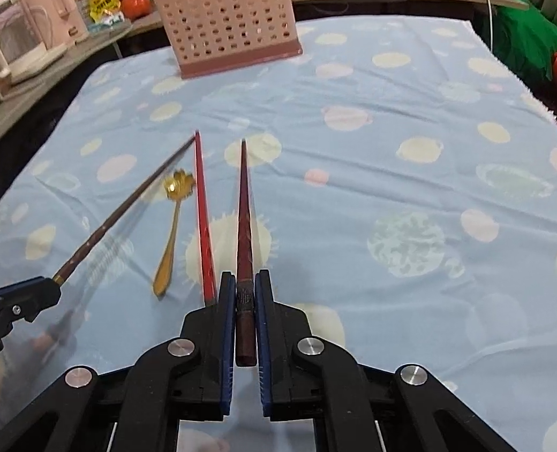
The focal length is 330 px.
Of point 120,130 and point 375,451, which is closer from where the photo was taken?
point 375,451

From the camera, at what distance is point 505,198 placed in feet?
0.68

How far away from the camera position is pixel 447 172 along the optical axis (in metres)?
0.23

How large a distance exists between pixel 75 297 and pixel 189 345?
191mm

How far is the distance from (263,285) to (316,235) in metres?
0.11

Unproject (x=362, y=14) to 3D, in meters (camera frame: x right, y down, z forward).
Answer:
(0.227, -0.525, 0.696)

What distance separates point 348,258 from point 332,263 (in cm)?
1.1

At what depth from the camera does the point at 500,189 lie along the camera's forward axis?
21.3 cm

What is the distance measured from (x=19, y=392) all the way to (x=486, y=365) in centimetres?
30.0

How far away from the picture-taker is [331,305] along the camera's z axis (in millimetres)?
185

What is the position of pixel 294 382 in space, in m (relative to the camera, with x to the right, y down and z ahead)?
(0.004, 0.037, 0.072)

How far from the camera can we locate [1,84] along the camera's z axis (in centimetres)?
52.0

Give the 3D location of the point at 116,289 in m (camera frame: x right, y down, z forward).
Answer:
(-0.115, 0.048, 0.215)

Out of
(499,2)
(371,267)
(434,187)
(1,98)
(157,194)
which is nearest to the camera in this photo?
(371,267)

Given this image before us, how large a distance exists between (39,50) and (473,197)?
2.904 ft

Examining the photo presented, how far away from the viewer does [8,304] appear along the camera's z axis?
13.2 centimetres

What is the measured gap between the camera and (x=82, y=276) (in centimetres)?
22.9

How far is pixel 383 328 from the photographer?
17.0 cm

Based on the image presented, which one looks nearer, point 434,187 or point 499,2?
point 434,187

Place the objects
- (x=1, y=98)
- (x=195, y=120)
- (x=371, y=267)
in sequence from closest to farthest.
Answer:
(x=371, y=267), (x=195, y=120), (x=1, y=98)

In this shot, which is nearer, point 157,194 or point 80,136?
point 157,194

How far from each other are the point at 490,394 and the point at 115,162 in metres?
0.38

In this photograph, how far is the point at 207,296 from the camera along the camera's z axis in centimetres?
19.8
